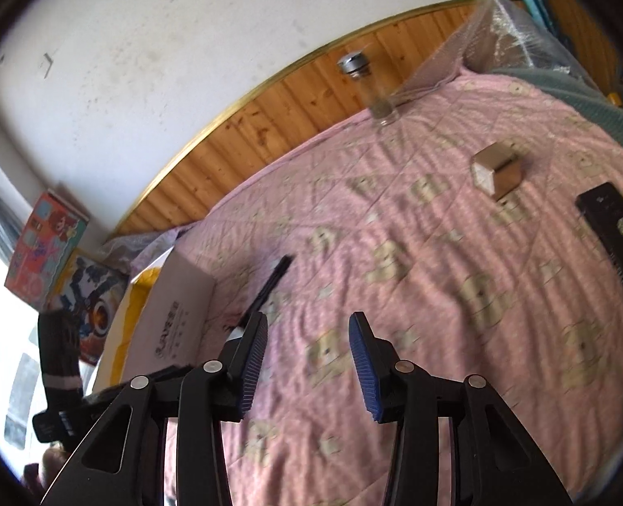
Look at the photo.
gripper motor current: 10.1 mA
does the camera sit more than 0.2 meters from the black marker at pixel (272, 283)
Return a boolean.
Answer:
True
Please tell me the depth of the pink bear-print quilt at pixel (411, 310) as seen from the camera. (Unit: meters) No need to be exact.
Answer:
0.24 meters.
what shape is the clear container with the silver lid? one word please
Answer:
cylindrical
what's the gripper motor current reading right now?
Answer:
the gripper motor current is 10.1 mA.
How far are the black marker at pixel (272, 283) and the white cardboard box at pixel (178, 326) from each other? (Unit: meters) No need to be exact.
Answer:
0.18 meters.
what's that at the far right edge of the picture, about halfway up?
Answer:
a black handheld device, maybe a phone or remote
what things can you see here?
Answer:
there's a patterned quilt, a clear jar with a silver lid, a little brown box, a black pen-like item, a black device, a larger open box and some colourful printed items.
Of the two, the spot at (150, 186) and the spot at (188, 355), which is closest to the camera?
Answer:
The spot at (188, 355).
